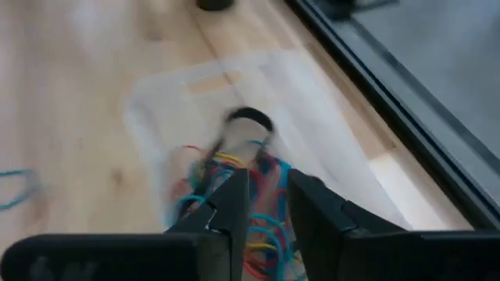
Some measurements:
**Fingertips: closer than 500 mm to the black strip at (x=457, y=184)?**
Yes.

